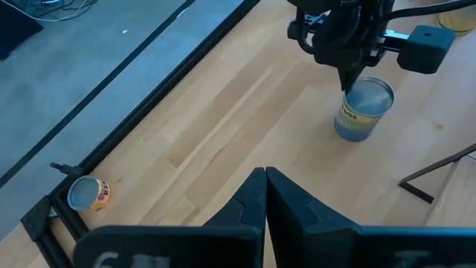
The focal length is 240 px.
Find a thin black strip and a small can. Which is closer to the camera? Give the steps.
Thin black strip: pixel (22, 162), depth ~ 163.4 cm
Small can: pixel (369, 100), depth ~ 35.3 cm
Depths: 35.3 < 163.4
Closer: small can
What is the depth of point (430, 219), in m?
0.234
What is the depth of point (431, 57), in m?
0.244
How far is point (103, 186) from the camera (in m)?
0.461
